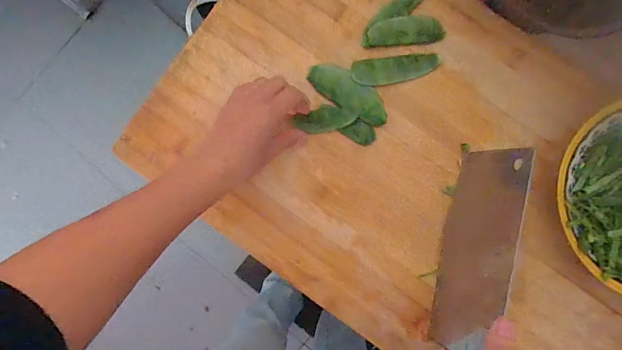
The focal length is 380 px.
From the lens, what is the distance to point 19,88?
4.052 feet

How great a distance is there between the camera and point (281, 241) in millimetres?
395

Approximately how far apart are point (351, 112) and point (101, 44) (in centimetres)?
121.6

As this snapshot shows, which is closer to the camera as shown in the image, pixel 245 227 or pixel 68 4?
pixel 245 227

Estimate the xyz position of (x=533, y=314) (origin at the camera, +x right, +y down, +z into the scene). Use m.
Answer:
(0.228, 0.143, 0.387)

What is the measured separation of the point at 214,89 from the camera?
407mm

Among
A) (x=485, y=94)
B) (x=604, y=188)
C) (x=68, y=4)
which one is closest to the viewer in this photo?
(x=604, y=188)

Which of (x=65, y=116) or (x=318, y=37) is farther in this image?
(x=65, y=116)

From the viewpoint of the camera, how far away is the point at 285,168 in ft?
1.31

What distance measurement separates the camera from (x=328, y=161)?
40.3cm

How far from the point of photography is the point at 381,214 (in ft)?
1.31

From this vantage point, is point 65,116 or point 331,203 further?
point 65,116

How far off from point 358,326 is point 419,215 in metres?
0.13

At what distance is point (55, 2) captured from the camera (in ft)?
3.83

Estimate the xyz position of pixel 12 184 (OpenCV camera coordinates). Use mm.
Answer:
(-982, 30, 1242)

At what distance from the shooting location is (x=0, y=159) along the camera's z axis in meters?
1.23

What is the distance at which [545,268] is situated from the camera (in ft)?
1.27

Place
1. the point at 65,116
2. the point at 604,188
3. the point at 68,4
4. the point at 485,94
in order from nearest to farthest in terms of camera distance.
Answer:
the point at 604,188 → the point at 485,94 → the point at 68,4 → the point at 65,116

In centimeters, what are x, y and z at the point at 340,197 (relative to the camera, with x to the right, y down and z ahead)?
(3.1, 2.3, 40.0)

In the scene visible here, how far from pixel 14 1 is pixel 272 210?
1.27 meters

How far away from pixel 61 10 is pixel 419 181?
130.2 cm

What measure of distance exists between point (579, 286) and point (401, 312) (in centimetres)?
18.3

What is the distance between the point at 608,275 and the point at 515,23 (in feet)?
0.85
